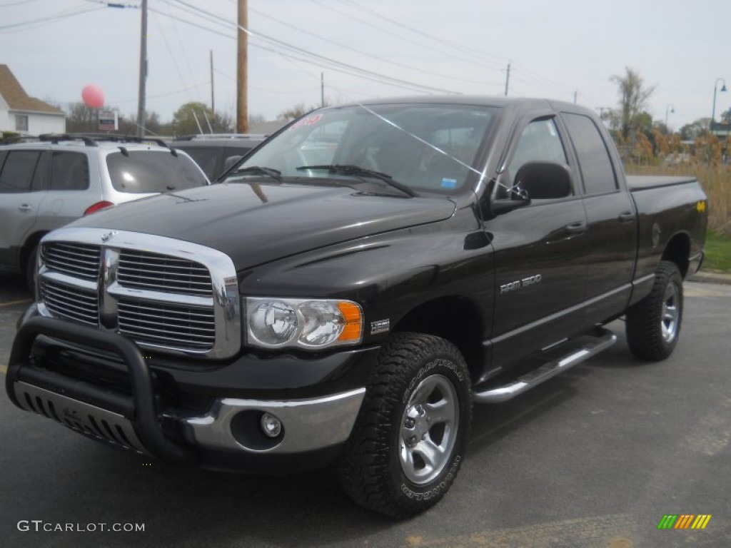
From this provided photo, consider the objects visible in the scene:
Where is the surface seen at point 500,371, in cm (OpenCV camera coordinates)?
(70, 51, 404)

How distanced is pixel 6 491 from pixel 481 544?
220cm

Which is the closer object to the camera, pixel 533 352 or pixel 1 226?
pixel 533 352

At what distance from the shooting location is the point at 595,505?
3607 mm

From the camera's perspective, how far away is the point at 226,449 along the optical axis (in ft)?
9.53

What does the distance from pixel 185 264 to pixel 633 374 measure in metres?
4.02

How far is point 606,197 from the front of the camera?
16.5 feet

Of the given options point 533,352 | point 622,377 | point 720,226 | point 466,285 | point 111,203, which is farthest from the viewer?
point 720,226

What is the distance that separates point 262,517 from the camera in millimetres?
3434

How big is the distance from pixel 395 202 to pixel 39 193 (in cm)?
567

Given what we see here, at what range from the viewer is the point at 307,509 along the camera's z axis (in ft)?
11.5

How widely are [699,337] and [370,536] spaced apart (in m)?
4.89

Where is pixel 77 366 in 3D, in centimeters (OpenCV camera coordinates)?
(-123, 39, 331)

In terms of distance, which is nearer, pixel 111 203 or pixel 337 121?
pixel 337 121

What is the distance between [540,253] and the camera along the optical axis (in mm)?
4141

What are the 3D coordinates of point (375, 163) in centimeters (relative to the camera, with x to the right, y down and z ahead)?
(5, -60, 423)

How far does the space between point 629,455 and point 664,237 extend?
2.15 meters

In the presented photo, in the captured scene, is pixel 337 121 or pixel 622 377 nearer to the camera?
pixel 337 121

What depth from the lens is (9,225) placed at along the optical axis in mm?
8133

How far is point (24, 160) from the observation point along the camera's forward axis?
27.7 ft

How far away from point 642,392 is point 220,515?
3.25m

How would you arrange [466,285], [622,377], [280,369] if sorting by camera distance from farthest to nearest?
1. [622,377]
2. [466,285]
3. [280,369]

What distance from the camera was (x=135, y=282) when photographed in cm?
314
